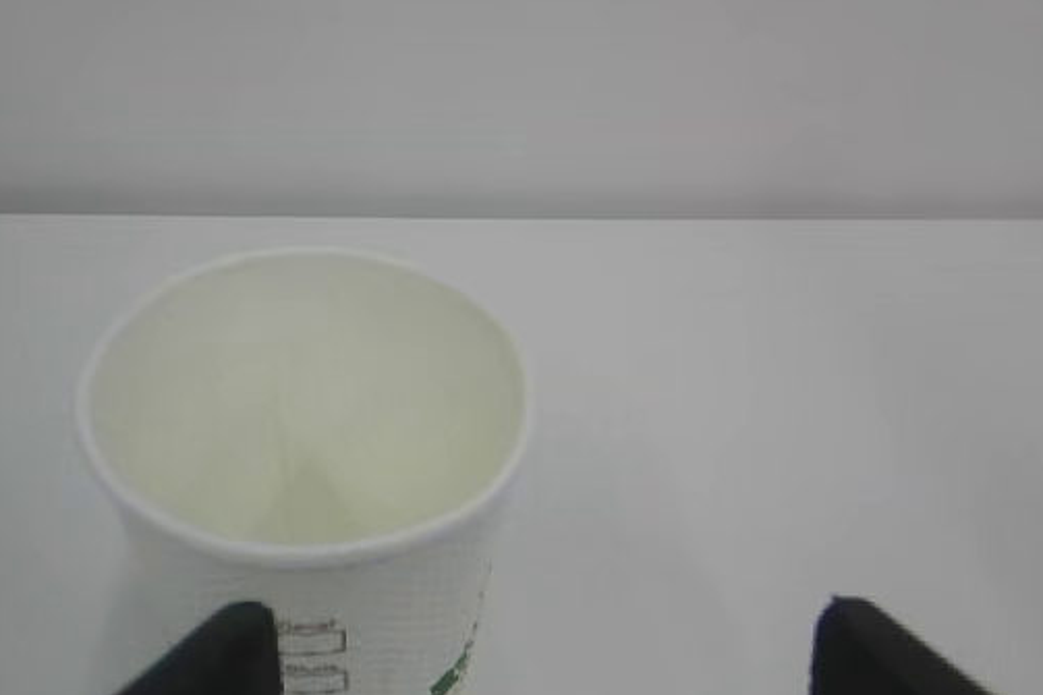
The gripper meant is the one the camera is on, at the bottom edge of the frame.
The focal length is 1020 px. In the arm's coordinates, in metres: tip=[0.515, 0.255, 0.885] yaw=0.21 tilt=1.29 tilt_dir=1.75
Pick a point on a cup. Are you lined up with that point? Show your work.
Cup: at (312, 523)
Going straight down, the gripper lands: below the picture
Offset right in the picture ~ -0.049 m
Offset up in the picture ~ 0.113 m
Picture right, in the arm's axes = (cos(yaw), sin(yaw)) = (cos(0.21), sin(0.21)) = (0.978, 0.208)
Picture up, in the arm's axes = (-sin(yaw), cos(yaw)) = (-0.208, 0.978)
Move = offset right * picture right + offset up * picture up = -0.049 * (0.978, 0.208) + 0.113 * (-0.208, 0.978) = (-0.071, 0.100) m
Goal = tip + move = (0.515, 0.255) + (-0.071, 0.100) = (0.444, 0.355) m
Length of the move = sqrt((-0.071)**2 + 0.100**2) = 0.123 m
Lined up (within 0.02 m)? 0.123 >= 0.02, so no
